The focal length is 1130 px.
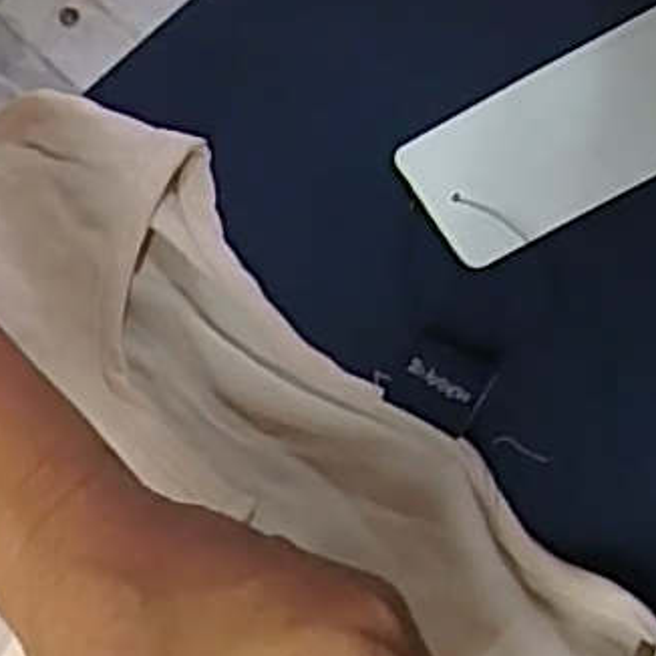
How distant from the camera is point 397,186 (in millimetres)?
357

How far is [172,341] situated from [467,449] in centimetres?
9.2

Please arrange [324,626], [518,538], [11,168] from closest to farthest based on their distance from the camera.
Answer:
[324,626] < [518,538] < [11,168]

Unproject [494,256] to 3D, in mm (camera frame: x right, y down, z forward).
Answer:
(51, -22, 345)

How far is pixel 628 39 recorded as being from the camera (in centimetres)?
37.0

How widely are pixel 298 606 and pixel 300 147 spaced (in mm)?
182

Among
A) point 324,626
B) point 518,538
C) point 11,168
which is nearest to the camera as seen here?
point 324,626

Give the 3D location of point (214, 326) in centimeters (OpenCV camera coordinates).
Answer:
(-3.4, 0.0, 33.4)

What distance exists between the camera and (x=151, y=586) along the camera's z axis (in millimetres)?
224

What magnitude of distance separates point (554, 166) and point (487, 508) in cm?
11.0

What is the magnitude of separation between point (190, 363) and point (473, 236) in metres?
0.09

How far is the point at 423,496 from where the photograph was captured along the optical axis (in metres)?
0.32

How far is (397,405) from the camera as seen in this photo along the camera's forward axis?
32.3 cm

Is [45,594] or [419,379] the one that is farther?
[419,379]

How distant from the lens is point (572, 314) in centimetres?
34.5

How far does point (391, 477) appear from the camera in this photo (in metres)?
0.32

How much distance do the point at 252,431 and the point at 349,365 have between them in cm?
3.4

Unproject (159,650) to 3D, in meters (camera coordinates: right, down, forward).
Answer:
(-0.033, 0.063, 0.219)

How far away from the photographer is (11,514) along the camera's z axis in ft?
0.76

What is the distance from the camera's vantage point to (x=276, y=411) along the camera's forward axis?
12.95 inches

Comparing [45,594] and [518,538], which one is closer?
[45,594]

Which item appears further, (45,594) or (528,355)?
(528,355)

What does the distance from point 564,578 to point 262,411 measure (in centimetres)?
9.7
